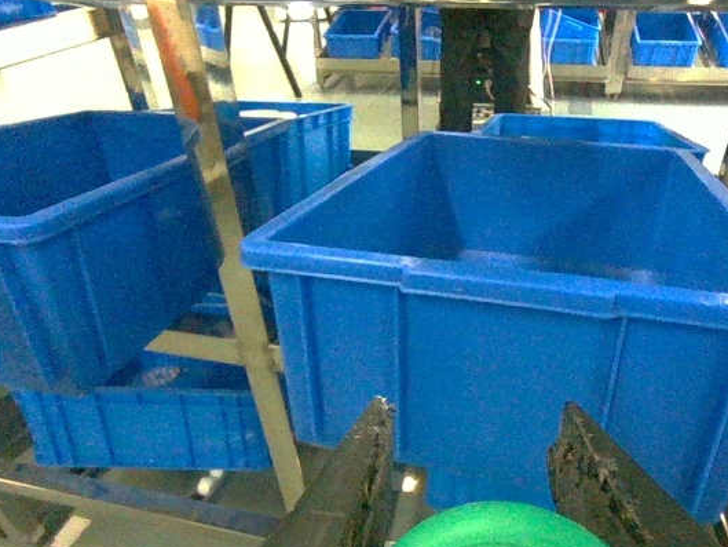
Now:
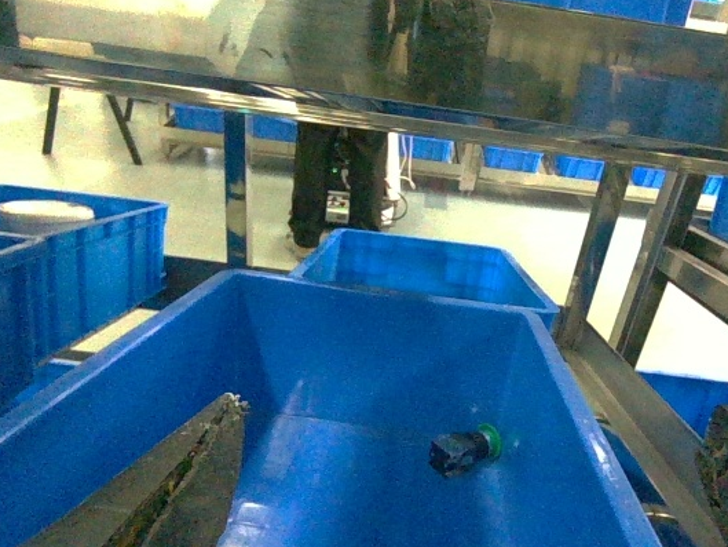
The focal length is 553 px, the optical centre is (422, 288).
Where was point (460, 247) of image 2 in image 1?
[611, 122]
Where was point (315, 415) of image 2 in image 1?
[493, 249]
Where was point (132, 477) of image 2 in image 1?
on the gripper
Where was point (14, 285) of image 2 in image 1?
[271, 152]
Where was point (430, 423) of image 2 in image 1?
[590, 253]
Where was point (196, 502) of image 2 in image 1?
on the gripper
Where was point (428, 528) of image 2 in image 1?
hidden
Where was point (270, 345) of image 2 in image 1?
[457, 191]
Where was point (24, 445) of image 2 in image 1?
[339, 202]
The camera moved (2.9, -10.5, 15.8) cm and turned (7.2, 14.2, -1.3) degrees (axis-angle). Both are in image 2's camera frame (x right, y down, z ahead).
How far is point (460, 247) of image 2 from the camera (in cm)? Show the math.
Same point in image 1: (611, 122)
Lens distortion: small
With the camera's turn undone = (611, 122) rotated by (-7.2, -14.2, 1.3) degrees = (467, 204)
Shift in y = 204 − 247 = -43 px
Pixels from centre = 204 − 288 = -84 px
Depth = (focal length × move down − pixels from centre × move ahead) ÷ shift = (553 × (-10.5) − (-84) × 15.8) ÷ (-43) = (-5806.5 − (-1327.2)) ÷ (-43) = -4479.3 ÷ (-43) = 104.2 cm
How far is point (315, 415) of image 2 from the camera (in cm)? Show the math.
Same point in image 1: (493, 249)
Lens distortion: small
With the camera's turn undone = (493, 249) rotated by (-7.2, -14.2, 1.3) degrees = (355, 319)
Shift in y = 319 − 415 = -96 px
Pixels from centre = 319 − 288 = 31 px
Depth = (focal length × move down − pixels from centre × move ahead) ÷ shift = (553 × (-10.5) − 31 × 15.8) ÷ (-96) = (-5806.5 − 489.8) ÷ (-96) = -6296.3 ÷ (-96) = 65.6 cm
